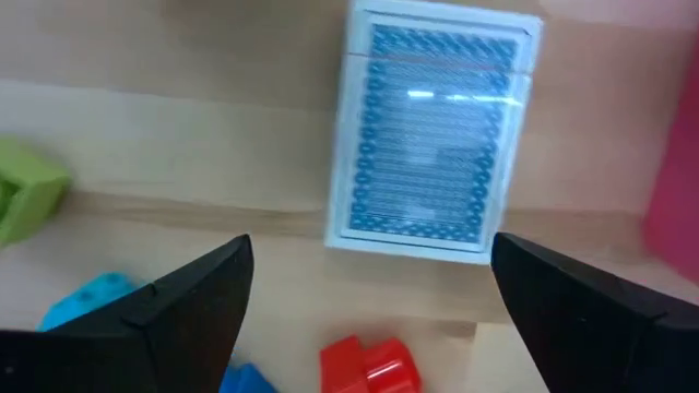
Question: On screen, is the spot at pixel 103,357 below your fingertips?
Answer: Yes.

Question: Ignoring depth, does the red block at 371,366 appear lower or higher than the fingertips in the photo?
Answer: In the photo, the red block at 371,366 appears lower than the fingertips.

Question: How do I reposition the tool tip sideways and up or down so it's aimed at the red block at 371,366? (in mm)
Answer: 1 mm left and 62 mm down, roughly.

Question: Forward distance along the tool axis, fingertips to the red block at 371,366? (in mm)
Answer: 17 mm more.

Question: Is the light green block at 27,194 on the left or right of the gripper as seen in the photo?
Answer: It's left for the light green block at 27,194.

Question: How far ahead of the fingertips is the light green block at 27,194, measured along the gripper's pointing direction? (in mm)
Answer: Approx. 30 mm.

